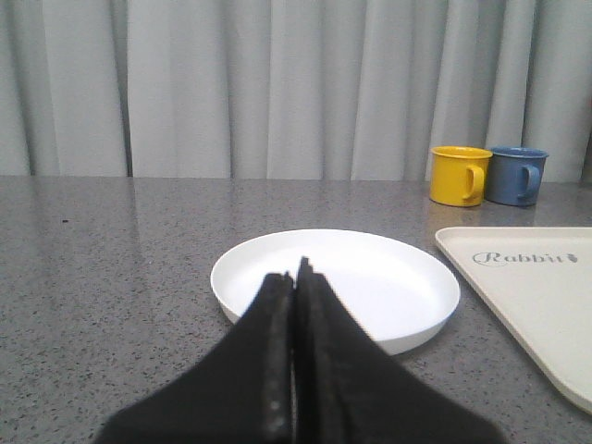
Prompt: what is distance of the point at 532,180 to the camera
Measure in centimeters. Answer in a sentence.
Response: The estimated depth of the point at 532,180 from the camera is 57.0 cm.

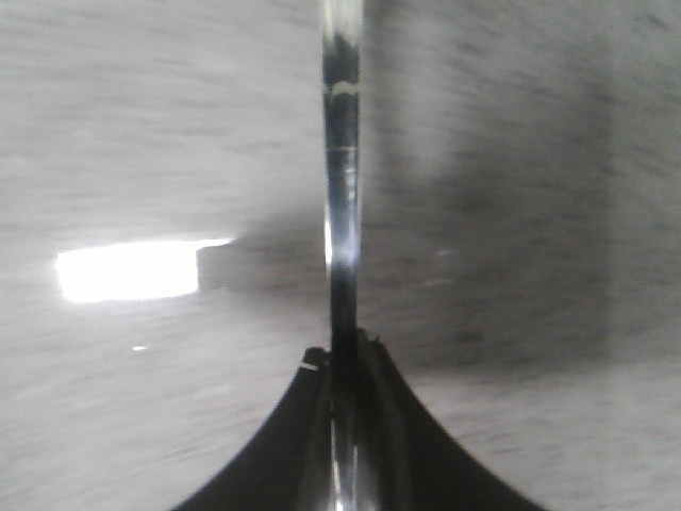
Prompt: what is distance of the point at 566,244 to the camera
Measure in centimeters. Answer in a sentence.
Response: The estimated depth of the point at 566,244 from the camera is 14.4 cm.

